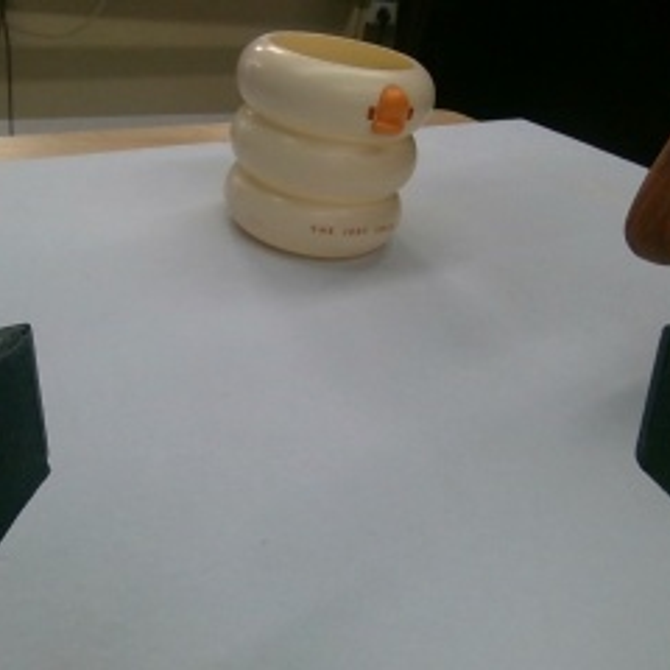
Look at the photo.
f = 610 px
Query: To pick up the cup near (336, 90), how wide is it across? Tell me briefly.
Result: 9 cm wide.
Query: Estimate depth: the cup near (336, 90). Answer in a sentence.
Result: It's roughly 28 cm from the lens.
